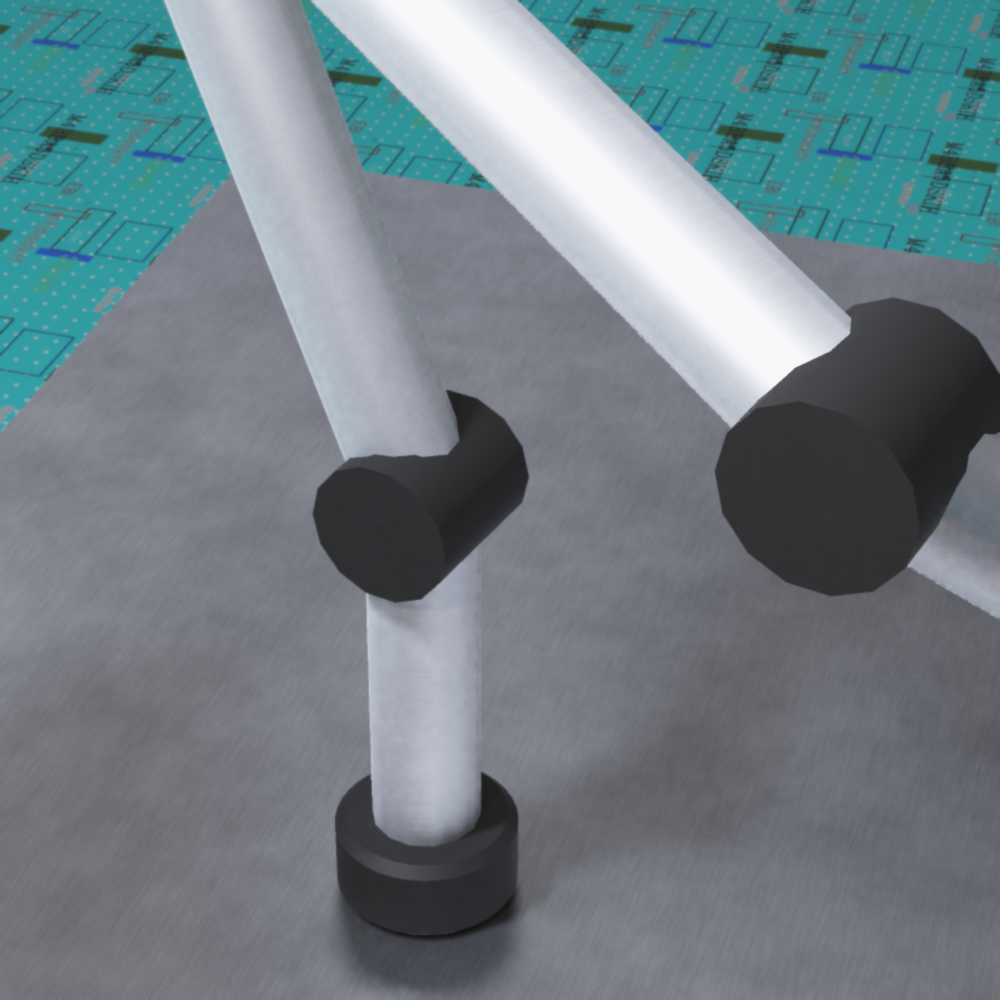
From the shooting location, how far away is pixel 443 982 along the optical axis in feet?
3.193

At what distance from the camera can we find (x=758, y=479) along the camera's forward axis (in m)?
0.637

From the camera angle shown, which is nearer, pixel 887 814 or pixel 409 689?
pixel 409 689

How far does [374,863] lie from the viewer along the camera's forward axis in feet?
3.212

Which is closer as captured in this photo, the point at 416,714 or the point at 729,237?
the point at 729,237

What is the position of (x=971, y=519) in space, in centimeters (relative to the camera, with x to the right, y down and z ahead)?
(11.6, 0.5, 64.5)

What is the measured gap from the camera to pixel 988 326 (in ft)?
4.533

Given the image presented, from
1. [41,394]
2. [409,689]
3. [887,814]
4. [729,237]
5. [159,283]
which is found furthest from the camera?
[159,283]

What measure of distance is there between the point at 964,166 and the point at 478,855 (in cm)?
241.8

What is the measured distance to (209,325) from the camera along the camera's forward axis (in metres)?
1.379

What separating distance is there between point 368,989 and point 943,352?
42.1 cm

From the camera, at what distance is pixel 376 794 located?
38.77 inches

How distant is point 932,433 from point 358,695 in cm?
52.5

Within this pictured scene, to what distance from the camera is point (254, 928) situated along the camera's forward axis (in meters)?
0.997

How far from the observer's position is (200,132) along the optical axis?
3.332m

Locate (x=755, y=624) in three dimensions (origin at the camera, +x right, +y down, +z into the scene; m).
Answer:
(0.113, 0.055, 1.160)

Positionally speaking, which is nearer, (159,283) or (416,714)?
(416,714)

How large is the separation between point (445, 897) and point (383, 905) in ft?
0.081

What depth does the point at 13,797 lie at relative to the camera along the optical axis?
1.060 meters

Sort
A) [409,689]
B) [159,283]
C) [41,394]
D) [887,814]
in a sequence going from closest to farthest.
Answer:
1. [409,689]
2. [887,814]
3. [41,394]
4. [159,283]

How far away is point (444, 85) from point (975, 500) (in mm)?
187

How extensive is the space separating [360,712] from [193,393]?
10.84 inches

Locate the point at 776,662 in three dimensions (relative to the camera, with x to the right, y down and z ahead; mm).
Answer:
(120, 71, 1137)
